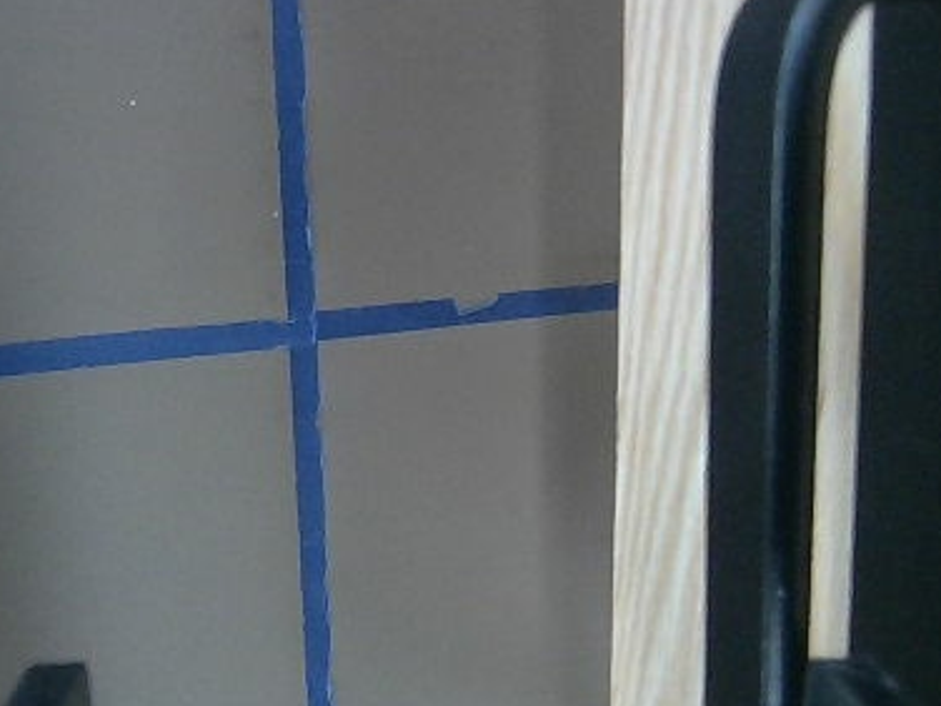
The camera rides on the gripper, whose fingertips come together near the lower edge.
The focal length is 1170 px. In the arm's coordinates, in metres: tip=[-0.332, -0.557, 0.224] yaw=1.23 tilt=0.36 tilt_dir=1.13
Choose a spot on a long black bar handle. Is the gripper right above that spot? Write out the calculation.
Long black bar handle: pixel (784, 36)
Going straight down, the gripper lands at: (159, 373)
Offset right in the picture: about 0.027 m
Offset up in the picture: about 0.084 m
Picture right, in the arm's axes = (cos(yaw), sin(yaw)) = (cos(1.23), sin(1.23)) = (0.334, 0.942)
Picture up, in the arm's axes = (-sin(yaw), cos(yaw)) = (-0.942, 0.334)
Move = offset right * picture right + offset up * picture up = 0.027 * (0.334, 0.942) + 0.084 * (-0.942, 0.334) = (-0.070, 0.053) m
Target = tip + move = (-0.332, -0.557) + (-0.070, 0.053) = (-0.402, -0.504) m
Length of the move = sqrt((-0.070)^2 + 0.053^2) = 0.088 m
Lined up (within 0.02 m)? 0.088 >= 0.02, so no
